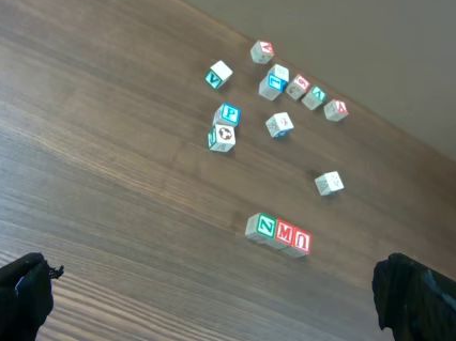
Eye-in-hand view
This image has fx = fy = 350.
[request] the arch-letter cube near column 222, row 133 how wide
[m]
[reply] 0.040 metres.
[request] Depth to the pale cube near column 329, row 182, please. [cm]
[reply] 56.6 centimetres.
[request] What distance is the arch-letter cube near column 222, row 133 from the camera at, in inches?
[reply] 20.0 inches.
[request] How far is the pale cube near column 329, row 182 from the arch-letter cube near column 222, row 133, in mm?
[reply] 200 millimetres.
